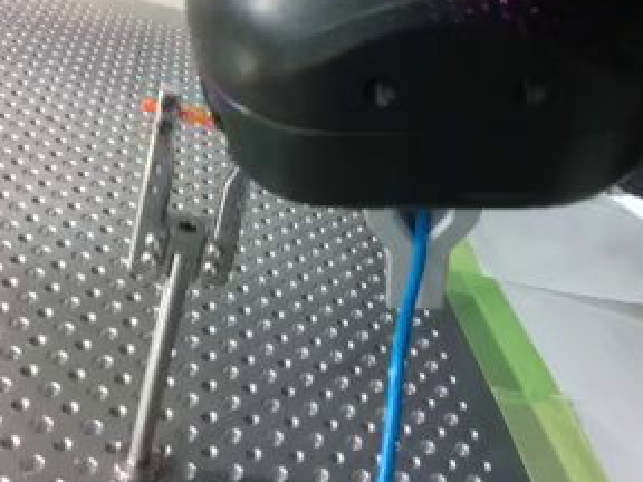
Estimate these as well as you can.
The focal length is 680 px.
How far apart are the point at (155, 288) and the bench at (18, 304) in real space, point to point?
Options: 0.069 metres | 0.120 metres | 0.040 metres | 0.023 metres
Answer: 0.069 metres
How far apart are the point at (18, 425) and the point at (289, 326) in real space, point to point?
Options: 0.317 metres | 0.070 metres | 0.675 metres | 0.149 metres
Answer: 0.149 metres
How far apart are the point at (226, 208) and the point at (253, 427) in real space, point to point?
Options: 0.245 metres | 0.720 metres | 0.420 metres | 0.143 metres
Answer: 0.143 metres
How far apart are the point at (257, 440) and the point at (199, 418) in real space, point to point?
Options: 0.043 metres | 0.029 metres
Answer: 0.029 metres
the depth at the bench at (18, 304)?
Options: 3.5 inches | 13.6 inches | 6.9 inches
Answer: 13.6 inches
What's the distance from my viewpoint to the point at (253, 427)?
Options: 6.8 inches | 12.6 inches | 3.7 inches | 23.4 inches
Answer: 12.6 inches
